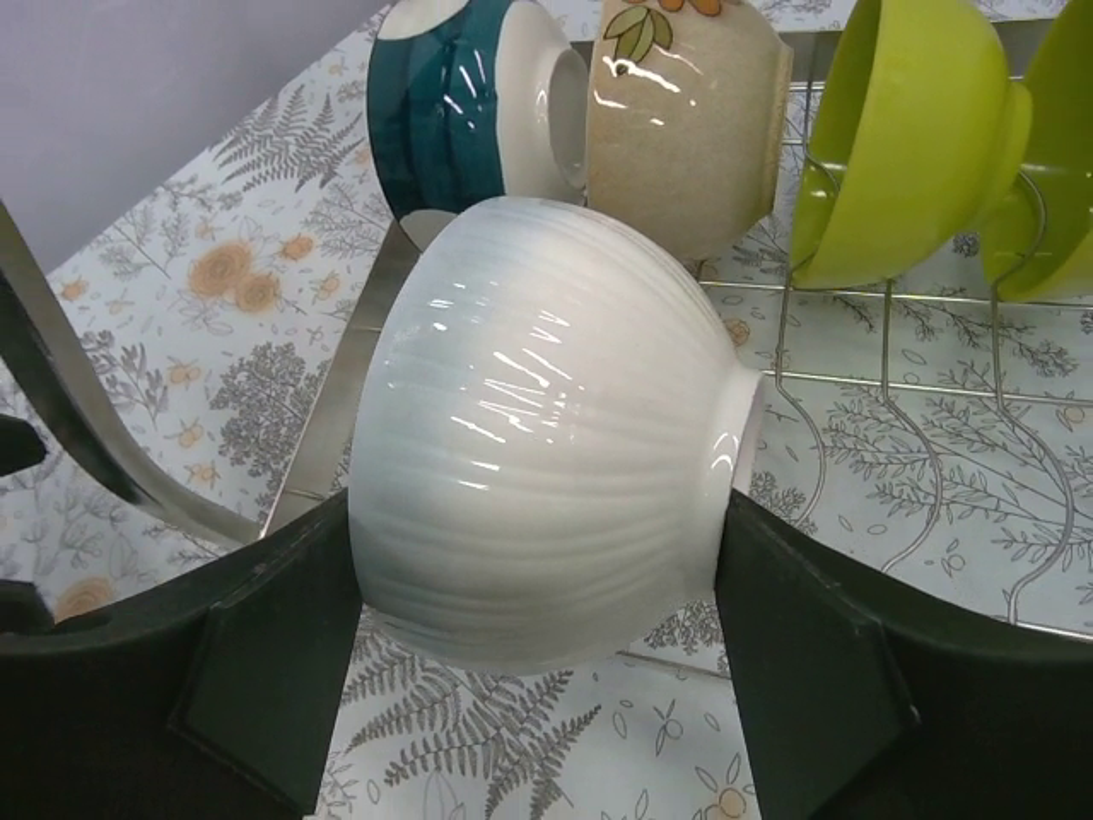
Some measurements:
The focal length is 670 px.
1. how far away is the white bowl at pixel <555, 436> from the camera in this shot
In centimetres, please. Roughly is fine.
12
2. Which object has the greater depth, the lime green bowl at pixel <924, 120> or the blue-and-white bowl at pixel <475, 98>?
blue-and-white bowl
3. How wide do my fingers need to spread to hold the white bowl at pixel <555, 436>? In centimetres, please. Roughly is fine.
7
